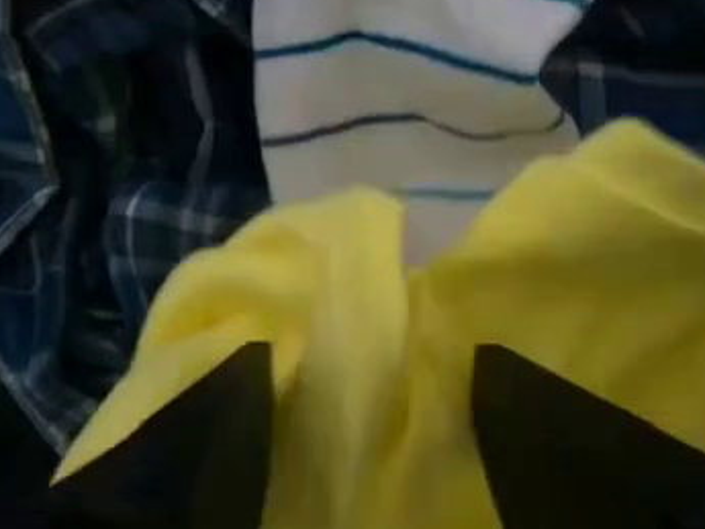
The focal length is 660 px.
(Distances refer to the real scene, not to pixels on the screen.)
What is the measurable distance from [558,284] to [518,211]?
0.045 feet

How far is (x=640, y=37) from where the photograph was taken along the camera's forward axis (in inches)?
6.11

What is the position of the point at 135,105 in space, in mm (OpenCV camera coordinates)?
(-63, -46, 188)

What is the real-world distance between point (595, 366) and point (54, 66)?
0.143 meters

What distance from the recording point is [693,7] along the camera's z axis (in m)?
0.153

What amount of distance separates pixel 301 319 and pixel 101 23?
105 mm

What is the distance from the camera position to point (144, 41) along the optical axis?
0.563ft

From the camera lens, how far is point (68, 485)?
0.200ft

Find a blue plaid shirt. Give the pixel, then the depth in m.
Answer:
(66, 154), 0.184 m

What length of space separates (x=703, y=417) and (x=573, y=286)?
3.2 cm

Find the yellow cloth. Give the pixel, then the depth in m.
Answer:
(638, 338), 0.112 m

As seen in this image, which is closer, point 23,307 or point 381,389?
point 381,389

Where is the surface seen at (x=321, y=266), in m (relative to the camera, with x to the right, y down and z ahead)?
(-0.005, 0.000, 0.109)

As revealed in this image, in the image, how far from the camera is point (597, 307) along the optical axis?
11.1 centimetres

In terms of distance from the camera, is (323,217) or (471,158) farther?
(471,158)

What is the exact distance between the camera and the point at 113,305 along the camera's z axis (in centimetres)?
19.0

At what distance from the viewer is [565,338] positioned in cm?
11.2

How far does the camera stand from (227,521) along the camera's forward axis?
0.074 m

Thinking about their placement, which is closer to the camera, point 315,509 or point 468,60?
point 315,509

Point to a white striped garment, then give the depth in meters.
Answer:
(413, 54), 0.144 meters
